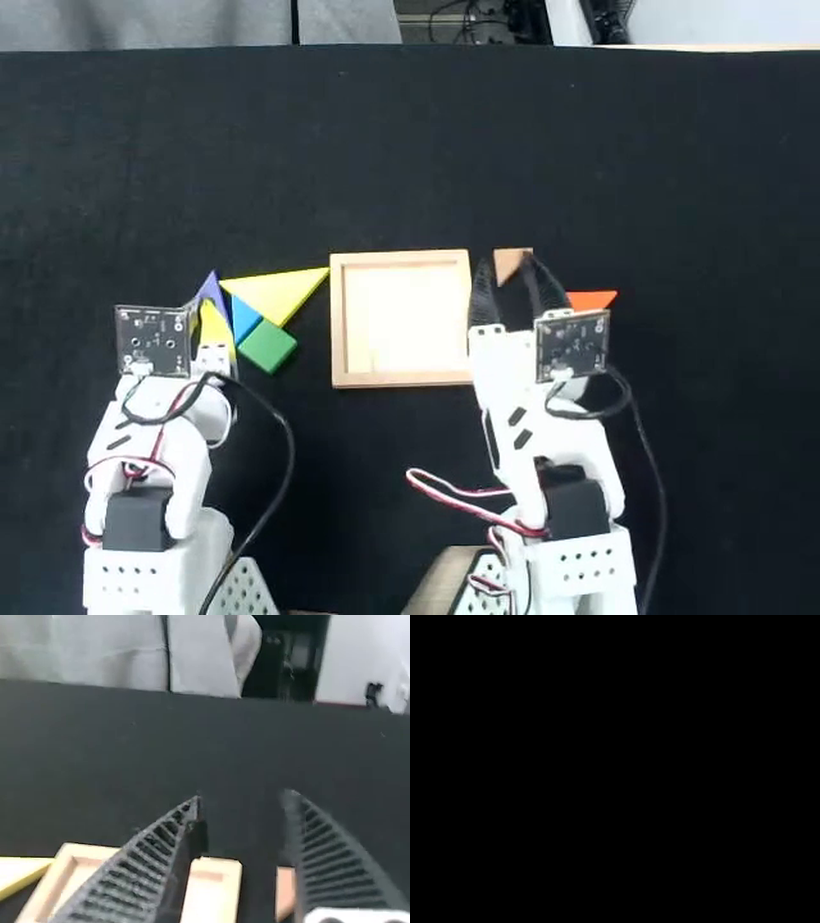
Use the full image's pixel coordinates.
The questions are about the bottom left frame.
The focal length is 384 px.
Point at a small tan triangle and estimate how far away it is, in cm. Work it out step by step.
Location: (283, 893)
Edge pixels: (285, 918), (286, 867)
Span in the image = sqrt((286 - 285)^2 + (918 - 867)^2) = 51 px
Real span: about 3.3 cm
Depth = focal length * real span / span in the image = 384 * 3.3 / 51 = 24.8 cm
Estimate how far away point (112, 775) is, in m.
0.353
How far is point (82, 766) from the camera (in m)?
0.363
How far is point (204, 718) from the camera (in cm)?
42.1
